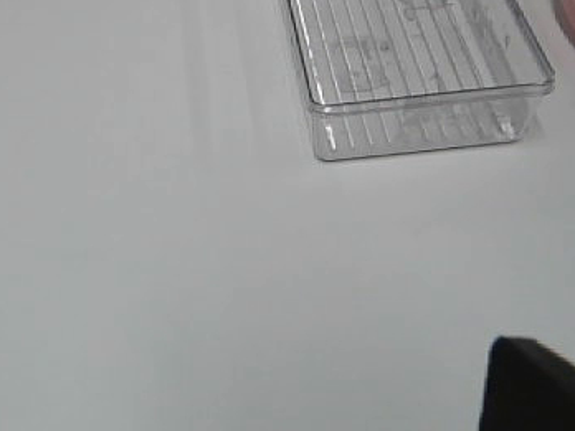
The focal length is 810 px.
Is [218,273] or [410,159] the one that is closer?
[218,273]

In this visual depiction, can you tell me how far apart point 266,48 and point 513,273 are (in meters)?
0.218

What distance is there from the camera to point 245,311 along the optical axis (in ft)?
1.354

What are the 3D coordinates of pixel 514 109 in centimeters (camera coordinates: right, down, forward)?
(12.7, -6.0, 47.2)

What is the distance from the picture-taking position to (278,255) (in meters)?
0.435

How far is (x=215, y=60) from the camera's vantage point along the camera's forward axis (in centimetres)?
53.1

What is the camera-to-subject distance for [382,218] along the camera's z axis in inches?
17.78

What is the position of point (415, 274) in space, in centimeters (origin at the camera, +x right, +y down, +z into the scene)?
(6.5, 3.0, 42.9)

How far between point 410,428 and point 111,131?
24.6 cm

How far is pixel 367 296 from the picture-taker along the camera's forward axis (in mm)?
420

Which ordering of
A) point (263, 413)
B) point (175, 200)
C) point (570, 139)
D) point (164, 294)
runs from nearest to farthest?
point (263, 413)
point (164, 294)
point (175, 200)
point (570, 139)

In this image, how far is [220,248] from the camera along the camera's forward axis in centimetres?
43.7

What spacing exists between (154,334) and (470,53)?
28.0 centimetres

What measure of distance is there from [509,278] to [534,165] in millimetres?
82

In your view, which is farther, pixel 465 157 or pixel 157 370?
pixel 465 157

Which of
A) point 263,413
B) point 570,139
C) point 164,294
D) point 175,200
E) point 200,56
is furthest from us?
point 200,56

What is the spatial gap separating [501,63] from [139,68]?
0.228 m

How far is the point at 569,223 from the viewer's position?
452mm

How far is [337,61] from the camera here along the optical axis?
53.3 centimetres

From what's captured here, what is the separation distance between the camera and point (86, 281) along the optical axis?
42.2cm

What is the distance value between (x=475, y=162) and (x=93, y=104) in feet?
0.767

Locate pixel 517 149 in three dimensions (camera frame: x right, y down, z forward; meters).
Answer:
(0.132, -0.039, 0.485)

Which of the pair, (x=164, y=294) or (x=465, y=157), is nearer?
(x=164, y=294)
